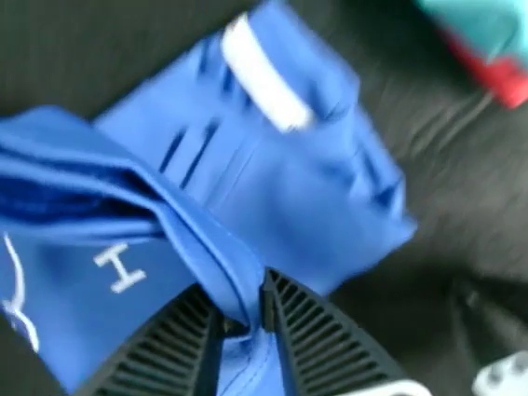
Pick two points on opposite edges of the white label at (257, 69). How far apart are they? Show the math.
True size ≈ 6.0 cm
Edge pixels: (227, 26), (298, 129)
Size in the image = √((298 − 227)² + (129 − 26)²) = 125 px
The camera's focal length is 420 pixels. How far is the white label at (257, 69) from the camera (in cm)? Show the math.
Distance = focal length × true size / size in the image = 420 × 6.0 / 125 = 20.2 cm
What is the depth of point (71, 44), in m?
0.211
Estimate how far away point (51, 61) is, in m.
0.213
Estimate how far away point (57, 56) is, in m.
0.212
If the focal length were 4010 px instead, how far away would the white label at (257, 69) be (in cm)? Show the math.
Distance = focal length × true size / size in the image = 4010 × 6.0 / 125 = 192.5 cm
